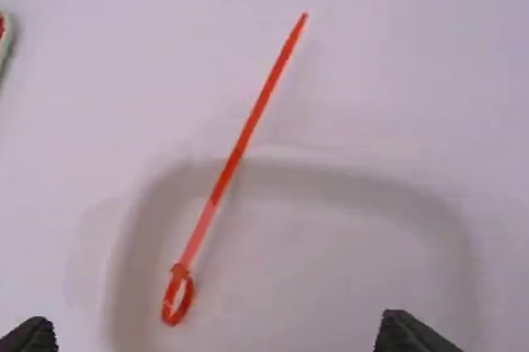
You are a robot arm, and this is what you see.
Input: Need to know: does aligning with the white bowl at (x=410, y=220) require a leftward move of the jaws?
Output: nope
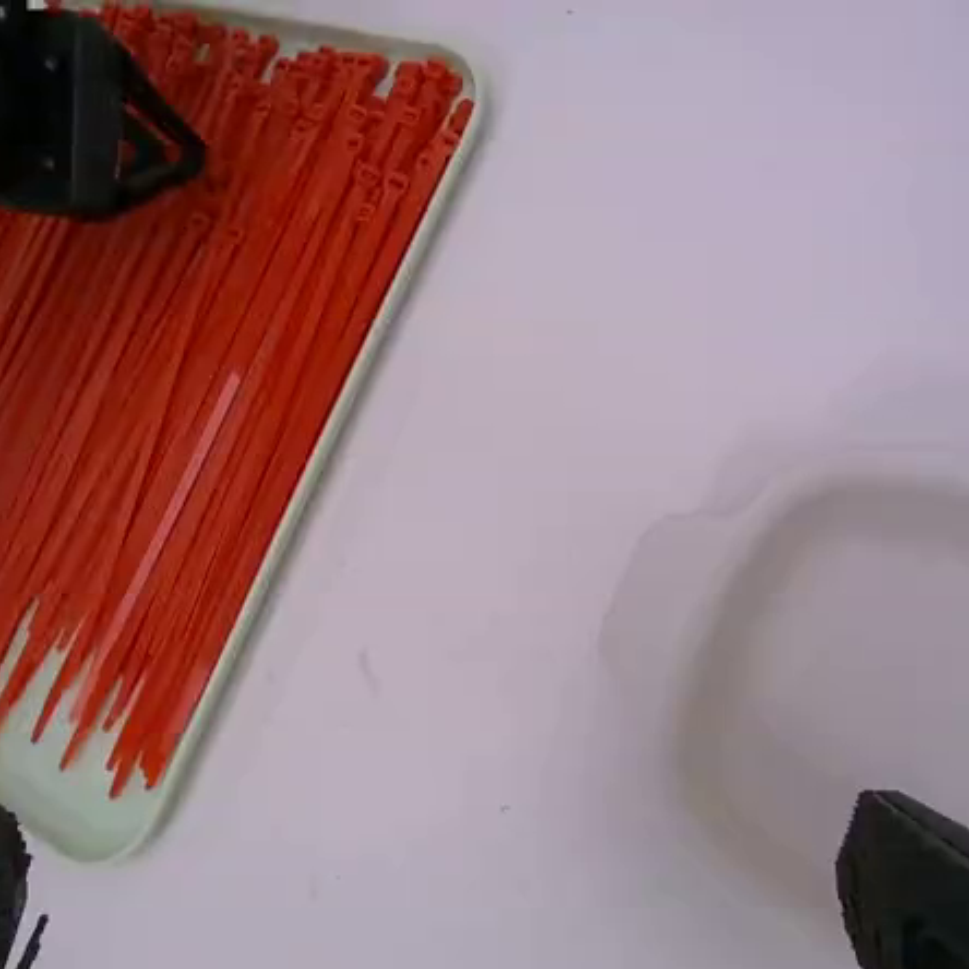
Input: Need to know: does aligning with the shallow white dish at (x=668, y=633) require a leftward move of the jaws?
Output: nope
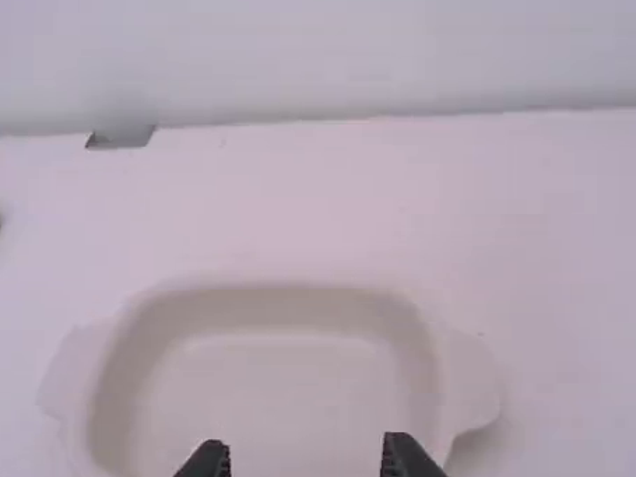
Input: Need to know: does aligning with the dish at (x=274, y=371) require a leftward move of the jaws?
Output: yep
